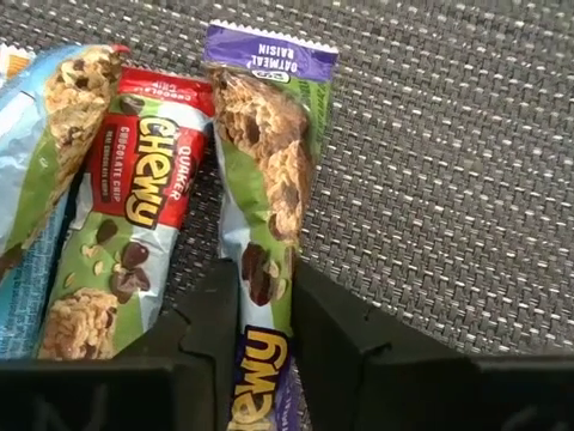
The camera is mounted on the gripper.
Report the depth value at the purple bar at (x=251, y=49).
4.5 inches.
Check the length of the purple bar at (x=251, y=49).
Probably 1.6 inches.
